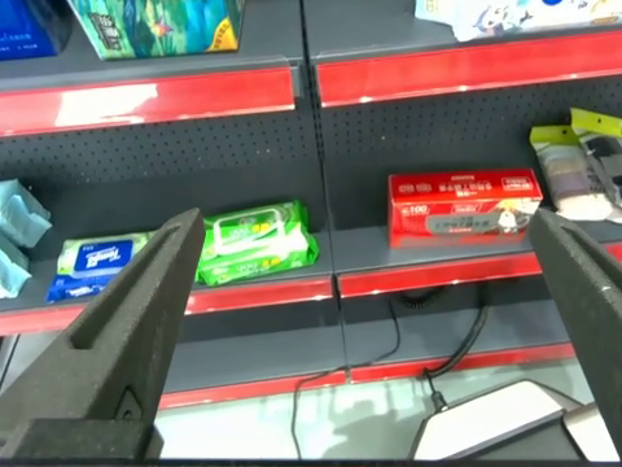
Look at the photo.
(1) Would you say point 201,319 is behind point 38,101, depth-wise, from the camera's view?
Solution: Yes.
(2) does point 402,208 sit closer to the lens than point 36,251 does
Solution: Yes.
(3) What's the camera depth reading for point 334,56?
Solution: 36.2 centimeters.
(4) Relative to the camera, is point 491,305 farther off than point 481,226?
Solution: Yes.
(5) Point 491,305 is how far from point 36,251?
Solution: 89.0 centimeters.
